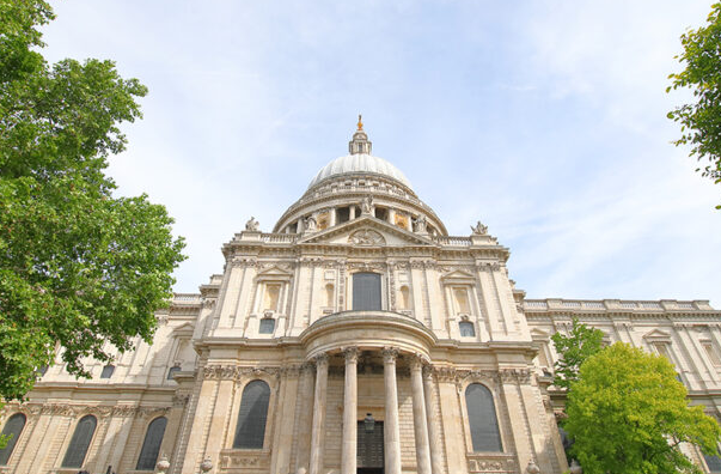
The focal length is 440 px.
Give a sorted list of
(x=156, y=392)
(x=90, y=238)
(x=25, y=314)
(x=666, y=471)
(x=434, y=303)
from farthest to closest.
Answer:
(x=156, y=392)
(x=434, y=303)
(x=666, y=471)
(x=90, y=238)
(x=25, y=314)

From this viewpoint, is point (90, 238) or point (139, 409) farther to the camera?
point (139, 409)

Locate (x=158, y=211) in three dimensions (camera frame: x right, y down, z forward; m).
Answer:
(-7.30, -0.95, 15.68)

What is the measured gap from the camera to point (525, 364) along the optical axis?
995 inches

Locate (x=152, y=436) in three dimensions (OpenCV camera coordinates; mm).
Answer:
(-14853, 14174, 31514)

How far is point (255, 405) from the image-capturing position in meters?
24.1

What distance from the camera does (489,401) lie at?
24.6 m

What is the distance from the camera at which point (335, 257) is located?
29734 millimetres

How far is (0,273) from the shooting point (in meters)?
10.6

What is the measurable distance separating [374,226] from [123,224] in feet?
63.1

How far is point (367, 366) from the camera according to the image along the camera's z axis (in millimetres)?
24739

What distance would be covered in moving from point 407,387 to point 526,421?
6.49m

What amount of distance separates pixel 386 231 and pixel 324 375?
11.9 meters

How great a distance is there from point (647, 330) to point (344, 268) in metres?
28.9

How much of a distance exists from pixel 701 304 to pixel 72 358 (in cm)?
4811

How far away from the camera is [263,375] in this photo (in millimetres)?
24779

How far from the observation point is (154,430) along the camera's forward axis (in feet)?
104

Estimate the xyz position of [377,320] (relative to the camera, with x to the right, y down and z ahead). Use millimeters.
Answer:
(864, 4242, 22597)

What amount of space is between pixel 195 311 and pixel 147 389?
282 inches

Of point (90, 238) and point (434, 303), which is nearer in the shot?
point (90, 238)

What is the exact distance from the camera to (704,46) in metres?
11.3

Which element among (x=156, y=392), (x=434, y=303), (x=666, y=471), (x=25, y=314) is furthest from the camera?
(x=156, y=392)
